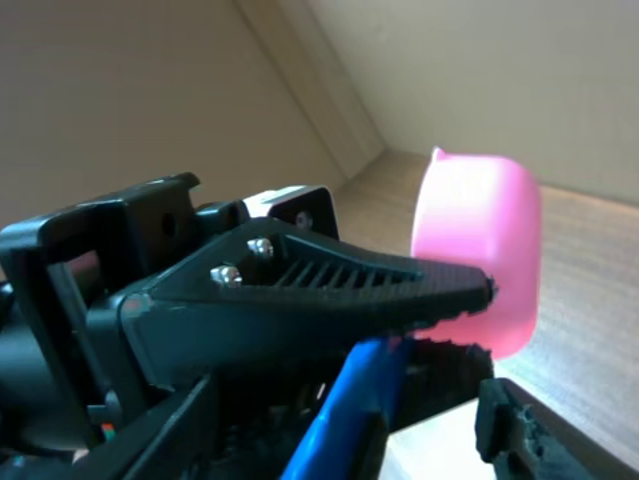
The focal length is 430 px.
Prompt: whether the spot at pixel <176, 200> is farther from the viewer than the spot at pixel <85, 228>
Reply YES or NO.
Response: YES

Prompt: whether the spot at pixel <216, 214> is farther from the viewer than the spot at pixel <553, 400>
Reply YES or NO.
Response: NO

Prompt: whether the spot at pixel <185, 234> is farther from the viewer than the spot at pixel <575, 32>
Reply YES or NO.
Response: NO

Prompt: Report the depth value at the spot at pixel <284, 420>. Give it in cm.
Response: approximately 11.3 cm

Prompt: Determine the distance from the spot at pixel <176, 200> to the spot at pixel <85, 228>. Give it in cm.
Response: approximately 2.9 cm

